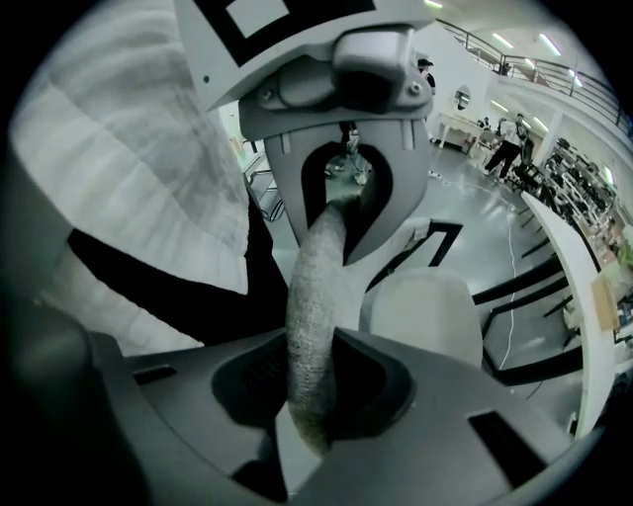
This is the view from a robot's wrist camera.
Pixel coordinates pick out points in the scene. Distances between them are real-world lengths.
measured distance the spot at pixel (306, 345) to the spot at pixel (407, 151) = 5in
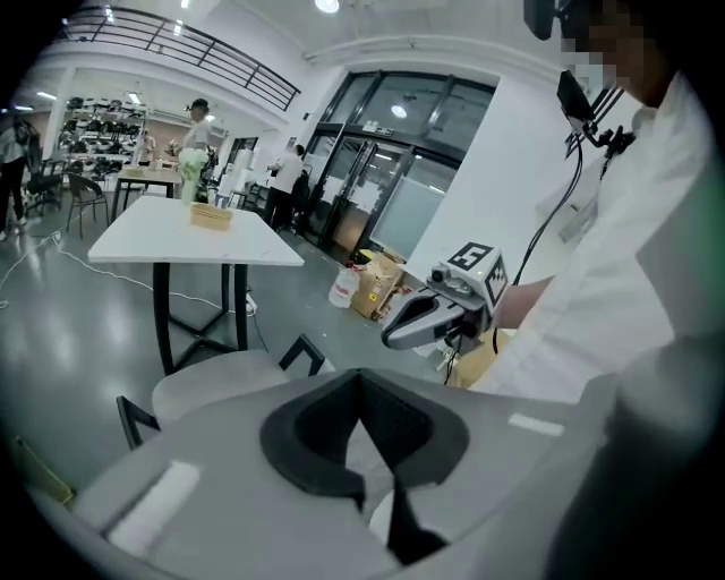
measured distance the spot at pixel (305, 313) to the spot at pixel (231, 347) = 29in
